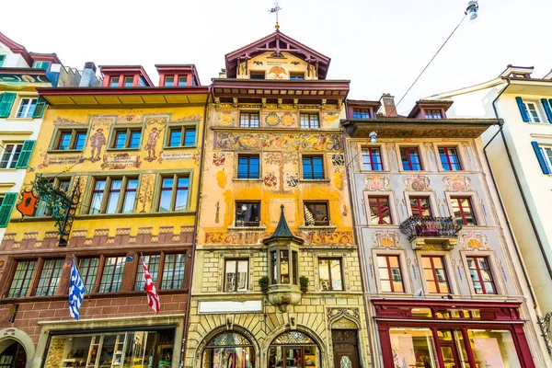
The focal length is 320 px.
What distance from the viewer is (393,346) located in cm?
1513

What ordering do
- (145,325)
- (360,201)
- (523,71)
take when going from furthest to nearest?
1. (523,71)
2. (360,201)
3. (145,325)

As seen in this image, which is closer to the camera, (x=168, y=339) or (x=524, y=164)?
(x=168, y=339)

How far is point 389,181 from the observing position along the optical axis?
62.3 ft

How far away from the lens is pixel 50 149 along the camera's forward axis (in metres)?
19.2

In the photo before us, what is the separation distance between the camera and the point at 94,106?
20703mm

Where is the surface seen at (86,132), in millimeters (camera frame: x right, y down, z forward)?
(-12079, -3305, 20141)

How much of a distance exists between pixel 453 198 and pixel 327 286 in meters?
9.44

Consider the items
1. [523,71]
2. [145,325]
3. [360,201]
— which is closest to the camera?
[145,325]

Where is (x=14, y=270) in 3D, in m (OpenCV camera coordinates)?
(-13.39, 4.45, 16.20)

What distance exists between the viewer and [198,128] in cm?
1997

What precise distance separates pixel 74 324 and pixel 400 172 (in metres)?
19.0

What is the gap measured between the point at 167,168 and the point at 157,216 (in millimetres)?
3019

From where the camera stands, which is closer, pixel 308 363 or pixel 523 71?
pixel 308 363

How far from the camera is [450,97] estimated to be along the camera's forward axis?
24500 mm

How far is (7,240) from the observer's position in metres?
16.7

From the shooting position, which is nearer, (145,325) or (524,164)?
(145,325)

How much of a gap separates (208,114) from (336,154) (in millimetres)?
8591

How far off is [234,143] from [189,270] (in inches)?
316

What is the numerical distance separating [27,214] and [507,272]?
25.7 meters

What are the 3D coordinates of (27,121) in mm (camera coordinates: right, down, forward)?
(-15749, -3930, 20047)

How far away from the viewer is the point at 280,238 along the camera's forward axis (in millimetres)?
16266

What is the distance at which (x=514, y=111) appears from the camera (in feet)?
68.0
